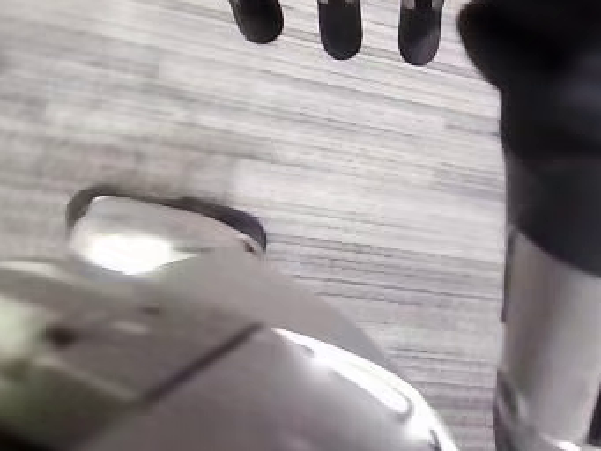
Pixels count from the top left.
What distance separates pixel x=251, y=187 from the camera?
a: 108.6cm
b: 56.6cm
b
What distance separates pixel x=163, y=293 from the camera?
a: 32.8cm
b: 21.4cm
b
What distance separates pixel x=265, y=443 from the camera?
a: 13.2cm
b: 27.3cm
a
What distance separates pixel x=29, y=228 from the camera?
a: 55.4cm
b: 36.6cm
a
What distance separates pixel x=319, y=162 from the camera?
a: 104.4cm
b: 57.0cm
b
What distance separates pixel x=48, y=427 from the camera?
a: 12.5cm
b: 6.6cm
a
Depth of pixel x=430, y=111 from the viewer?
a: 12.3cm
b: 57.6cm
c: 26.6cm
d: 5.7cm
b
